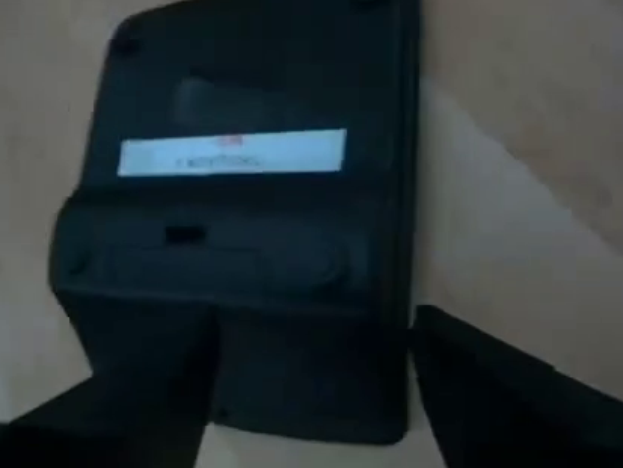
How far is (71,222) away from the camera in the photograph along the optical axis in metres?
0.150

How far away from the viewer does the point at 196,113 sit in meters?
0.151

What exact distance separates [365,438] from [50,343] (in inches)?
5.43

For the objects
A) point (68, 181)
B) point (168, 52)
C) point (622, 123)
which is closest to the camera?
point (622, 123)

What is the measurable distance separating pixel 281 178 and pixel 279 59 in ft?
0.125

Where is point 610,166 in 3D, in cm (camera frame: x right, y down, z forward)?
(7.5, -1.7, 12.9)

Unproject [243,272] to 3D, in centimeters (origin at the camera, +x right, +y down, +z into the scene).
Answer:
(-1.8, 1.0, 13.0)

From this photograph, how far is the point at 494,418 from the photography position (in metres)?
0.075

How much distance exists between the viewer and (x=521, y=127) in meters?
0.139

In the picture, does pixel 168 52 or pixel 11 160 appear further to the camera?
pixel 11 160

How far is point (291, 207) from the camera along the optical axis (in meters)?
0.131

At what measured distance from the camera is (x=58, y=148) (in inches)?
8.08

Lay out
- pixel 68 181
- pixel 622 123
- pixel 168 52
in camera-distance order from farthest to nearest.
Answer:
pixel 68 181
pixel 168 52
pixel 622 123

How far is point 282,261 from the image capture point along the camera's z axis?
127 millimetres

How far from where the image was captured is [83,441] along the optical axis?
0.047m

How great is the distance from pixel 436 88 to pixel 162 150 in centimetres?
8.5

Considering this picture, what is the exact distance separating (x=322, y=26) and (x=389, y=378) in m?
0.101

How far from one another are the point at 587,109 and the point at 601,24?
22 mm

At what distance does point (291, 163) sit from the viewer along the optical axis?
13.8 cm

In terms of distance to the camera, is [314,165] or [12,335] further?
[12,335]

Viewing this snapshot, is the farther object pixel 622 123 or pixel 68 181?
pixel 68 181

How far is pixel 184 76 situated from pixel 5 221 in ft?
0.414

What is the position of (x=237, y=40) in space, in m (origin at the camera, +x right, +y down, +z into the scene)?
(-0.023, -0.061, 0.152)
